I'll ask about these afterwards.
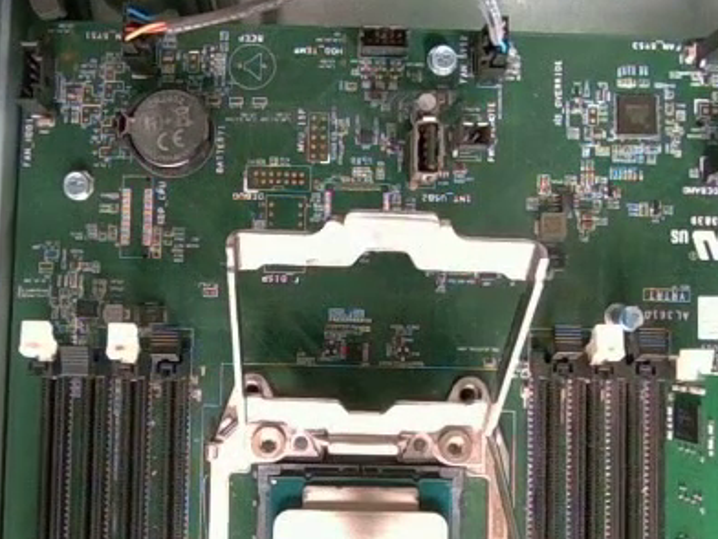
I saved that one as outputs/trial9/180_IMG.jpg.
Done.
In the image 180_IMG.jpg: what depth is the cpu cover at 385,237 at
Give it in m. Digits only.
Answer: 0.133
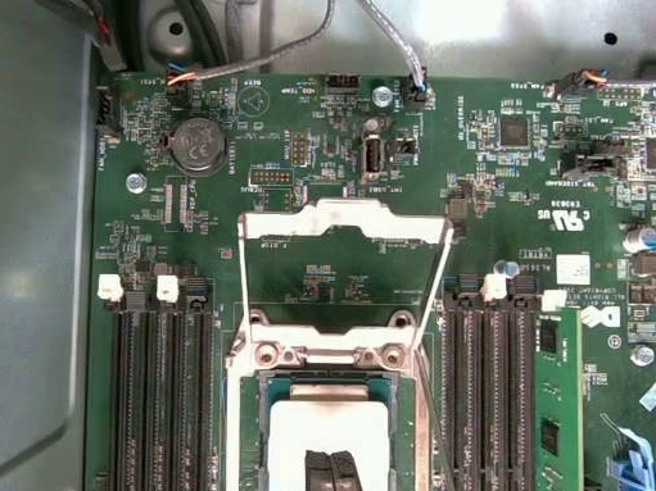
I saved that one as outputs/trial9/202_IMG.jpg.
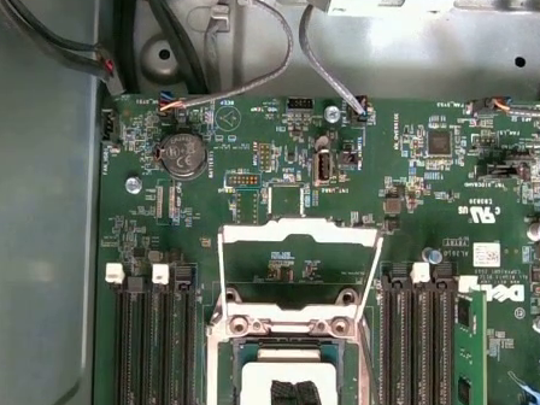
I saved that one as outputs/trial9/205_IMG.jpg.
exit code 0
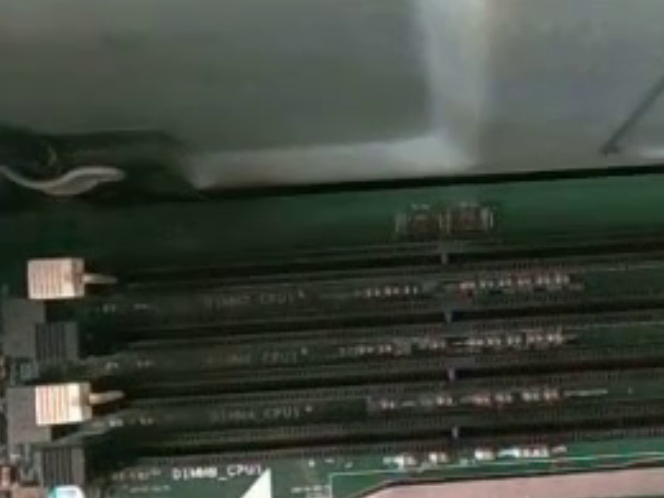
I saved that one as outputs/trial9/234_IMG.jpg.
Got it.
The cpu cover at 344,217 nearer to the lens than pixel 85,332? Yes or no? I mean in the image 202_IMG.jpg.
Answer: yes
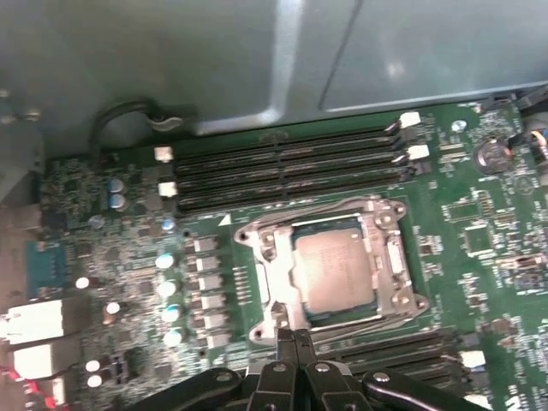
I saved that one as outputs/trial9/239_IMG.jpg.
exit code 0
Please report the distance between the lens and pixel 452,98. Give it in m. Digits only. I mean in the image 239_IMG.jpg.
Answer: 0.216
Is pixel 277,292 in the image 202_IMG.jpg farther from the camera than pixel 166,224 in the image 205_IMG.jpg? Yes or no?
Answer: no
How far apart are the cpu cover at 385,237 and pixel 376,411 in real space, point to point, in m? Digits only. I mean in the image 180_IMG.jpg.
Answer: 0.066
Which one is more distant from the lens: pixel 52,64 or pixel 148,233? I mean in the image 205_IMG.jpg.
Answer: pixel 148,233
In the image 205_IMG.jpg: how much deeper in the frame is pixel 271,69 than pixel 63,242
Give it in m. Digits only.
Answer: 0.052
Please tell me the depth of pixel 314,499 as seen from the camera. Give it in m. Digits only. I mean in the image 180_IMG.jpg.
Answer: 0.175
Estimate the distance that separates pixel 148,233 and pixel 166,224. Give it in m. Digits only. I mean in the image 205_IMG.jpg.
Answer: 0.009
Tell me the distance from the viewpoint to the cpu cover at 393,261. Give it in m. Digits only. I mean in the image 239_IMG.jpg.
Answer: 0.192
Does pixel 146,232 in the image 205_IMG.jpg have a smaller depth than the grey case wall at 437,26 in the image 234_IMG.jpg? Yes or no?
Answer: no
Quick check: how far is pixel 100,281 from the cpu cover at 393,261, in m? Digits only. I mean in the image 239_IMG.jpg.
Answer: 0.165
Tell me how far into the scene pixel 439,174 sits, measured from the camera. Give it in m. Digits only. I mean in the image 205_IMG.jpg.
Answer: 0.230
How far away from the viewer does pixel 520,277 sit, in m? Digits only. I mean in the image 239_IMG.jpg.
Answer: 0.198
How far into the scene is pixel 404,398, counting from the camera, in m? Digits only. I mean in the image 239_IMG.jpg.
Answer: 0.091
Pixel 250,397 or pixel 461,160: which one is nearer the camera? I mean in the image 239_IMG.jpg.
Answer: pixel 250,397
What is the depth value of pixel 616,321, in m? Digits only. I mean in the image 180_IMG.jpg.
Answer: 0.185
